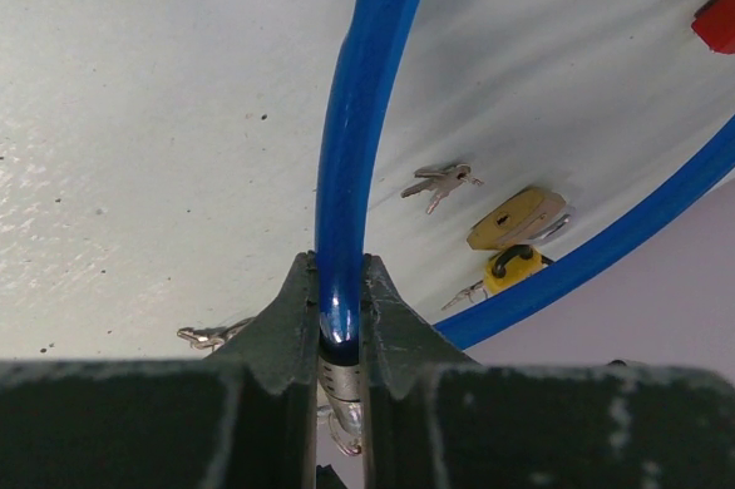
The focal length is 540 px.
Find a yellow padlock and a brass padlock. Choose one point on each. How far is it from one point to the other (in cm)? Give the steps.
Yellow padlock: pixel (521, 261), depth ≈ 42.4 cm
Brass padlock: pixel (528, 213), depth ≈ 33.3 cm
Difference across the image ≈ 4.7 cm
Depth difference = 42.4 - 33.3 = 9.1 cm
Straight-line distance = √(difference across the image² + depth difference²) = √(4.7² + 9.1²) = 10.2 cm
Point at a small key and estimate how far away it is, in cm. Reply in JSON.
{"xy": [444, 179], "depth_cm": 25.5}
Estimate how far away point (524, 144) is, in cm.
27.0
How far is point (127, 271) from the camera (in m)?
0.200
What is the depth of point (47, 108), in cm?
12.2
